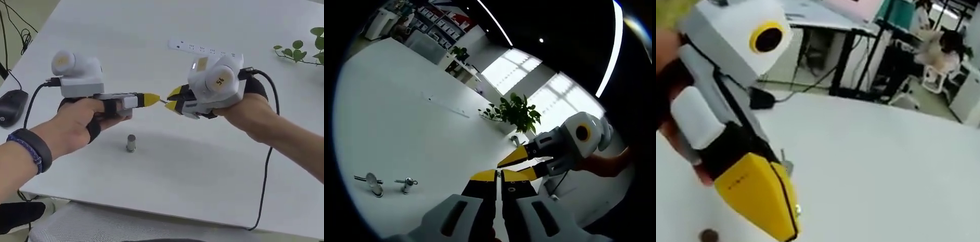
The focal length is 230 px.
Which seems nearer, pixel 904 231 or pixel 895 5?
pixel 904 231

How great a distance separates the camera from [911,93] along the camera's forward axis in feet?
9.666

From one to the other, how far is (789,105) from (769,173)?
0.412 m

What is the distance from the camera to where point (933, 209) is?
1.265 ft

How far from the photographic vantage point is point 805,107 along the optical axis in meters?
0.524

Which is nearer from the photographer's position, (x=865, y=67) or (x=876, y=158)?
(x=876, y=158)

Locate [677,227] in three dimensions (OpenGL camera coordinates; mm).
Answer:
(-180, -129, -229)

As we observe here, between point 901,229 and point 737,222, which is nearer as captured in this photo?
point 737,222

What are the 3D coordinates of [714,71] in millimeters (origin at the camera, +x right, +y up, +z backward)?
(-71, 38, -149)

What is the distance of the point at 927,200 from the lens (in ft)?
1.309

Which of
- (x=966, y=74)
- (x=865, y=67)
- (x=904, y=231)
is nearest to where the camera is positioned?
(x=904, y=231)

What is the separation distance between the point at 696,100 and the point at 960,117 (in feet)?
11.479

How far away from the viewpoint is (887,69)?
2.335 meters

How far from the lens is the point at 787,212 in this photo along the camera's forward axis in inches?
4.13

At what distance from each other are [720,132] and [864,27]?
593mm

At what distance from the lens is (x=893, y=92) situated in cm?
236.2

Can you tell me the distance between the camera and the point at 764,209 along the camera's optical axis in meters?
0.100

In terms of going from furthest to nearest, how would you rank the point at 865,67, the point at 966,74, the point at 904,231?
the point at 966,74
the point at 865,67
the point at 904,231

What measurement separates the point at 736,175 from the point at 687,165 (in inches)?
10.60

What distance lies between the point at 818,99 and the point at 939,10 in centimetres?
484.9

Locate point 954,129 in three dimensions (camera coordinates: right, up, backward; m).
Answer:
(0.486, -0.005, -0.718)

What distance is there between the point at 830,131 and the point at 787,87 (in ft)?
5.621

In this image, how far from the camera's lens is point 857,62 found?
2.092 meters
